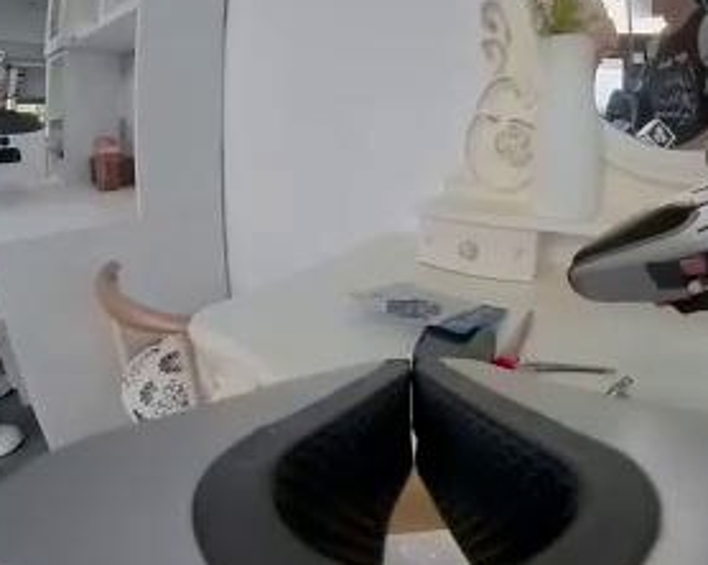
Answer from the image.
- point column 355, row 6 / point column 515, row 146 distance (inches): 17.6
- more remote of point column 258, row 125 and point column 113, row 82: point column 113, row 82
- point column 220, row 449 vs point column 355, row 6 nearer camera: point column 220, row 449
